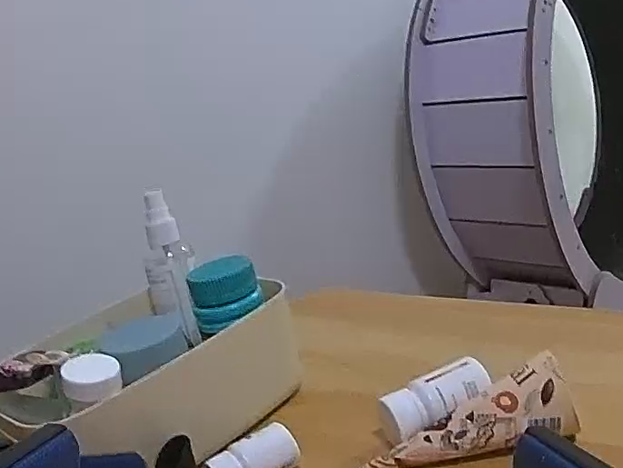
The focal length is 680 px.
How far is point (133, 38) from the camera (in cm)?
98.6
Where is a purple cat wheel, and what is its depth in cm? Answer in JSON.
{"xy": [617, 242], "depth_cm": 146.5}
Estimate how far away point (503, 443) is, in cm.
31.7
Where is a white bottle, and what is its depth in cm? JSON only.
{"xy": [420, 405], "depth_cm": 34.4}
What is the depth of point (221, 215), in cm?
112.7
